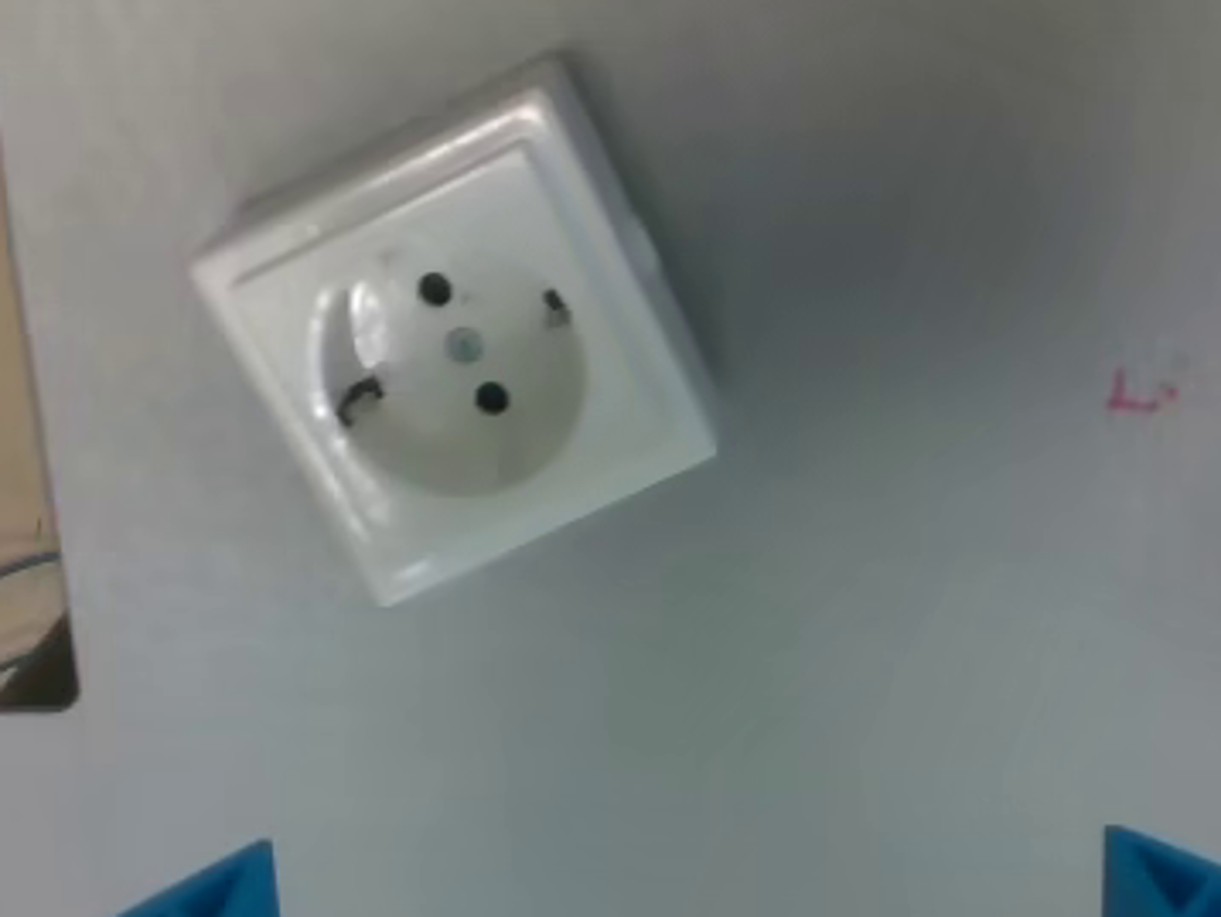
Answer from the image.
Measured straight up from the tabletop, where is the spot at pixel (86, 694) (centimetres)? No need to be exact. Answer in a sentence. Relative to the tabletop, the height of the spot at pixel (86, 694) is 0 centimeters.
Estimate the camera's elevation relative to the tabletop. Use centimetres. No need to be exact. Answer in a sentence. The camera is 36 centimeters above the tabletop.
